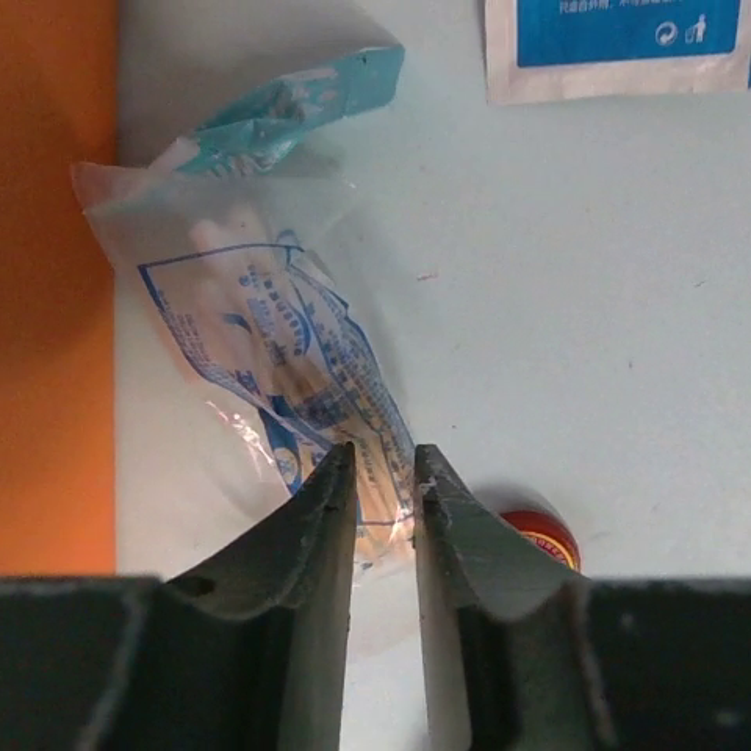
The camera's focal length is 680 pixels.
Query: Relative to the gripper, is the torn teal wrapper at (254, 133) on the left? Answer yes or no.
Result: yes
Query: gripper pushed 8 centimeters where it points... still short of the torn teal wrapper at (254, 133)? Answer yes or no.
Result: no
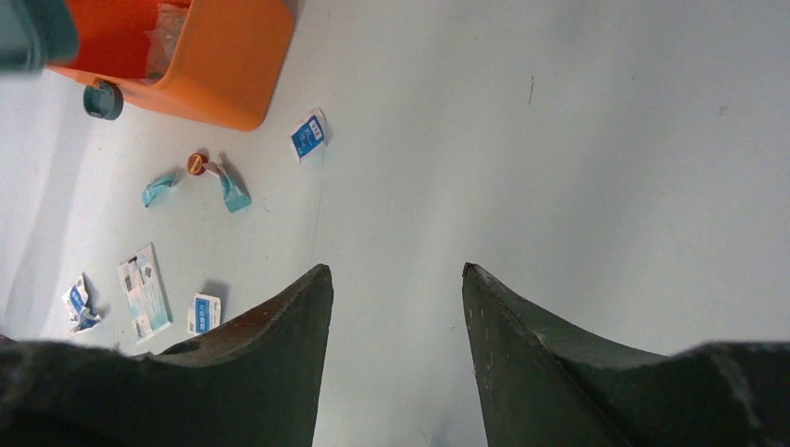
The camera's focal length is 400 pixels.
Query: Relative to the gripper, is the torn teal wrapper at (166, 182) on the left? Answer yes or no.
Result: yes
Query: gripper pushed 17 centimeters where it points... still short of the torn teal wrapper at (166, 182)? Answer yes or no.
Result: yes
